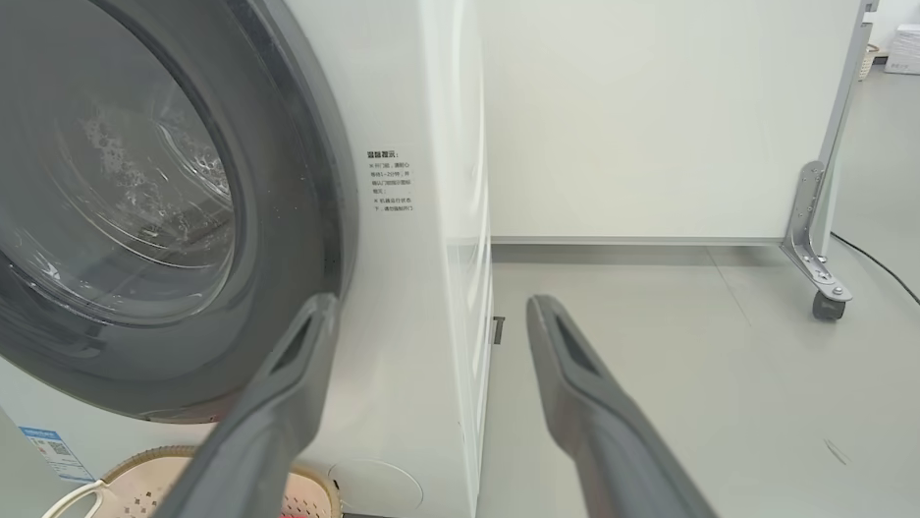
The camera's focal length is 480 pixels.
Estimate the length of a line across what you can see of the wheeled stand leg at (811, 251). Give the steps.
True size ≈ 24.7 cm
Edges: (798, 183), (826, 320)
Apparent size = √((826 − 798)² + (320 − 183)²) = 140 px
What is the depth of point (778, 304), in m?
0.844
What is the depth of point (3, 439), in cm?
76.8
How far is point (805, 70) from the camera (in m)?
0.743
